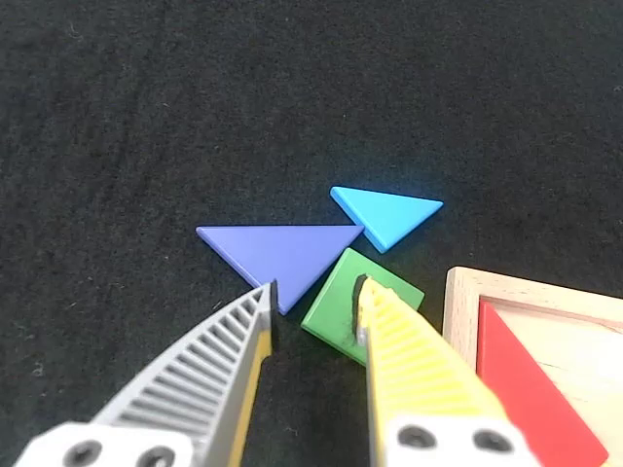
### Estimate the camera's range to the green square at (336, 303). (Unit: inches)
6.5 in from the camera.

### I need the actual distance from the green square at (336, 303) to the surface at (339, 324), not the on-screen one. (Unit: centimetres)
Straight line: 0.8 cm.

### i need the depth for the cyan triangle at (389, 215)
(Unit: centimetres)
Around 18.2 cm.

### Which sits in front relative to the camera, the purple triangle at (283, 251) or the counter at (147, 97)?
The purple triangle is in front.

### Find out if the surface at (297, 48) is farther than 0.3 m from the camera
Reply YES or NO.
NO

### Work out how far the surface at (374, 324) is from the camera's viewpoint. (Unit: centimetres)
Looks like 11.7 cm.

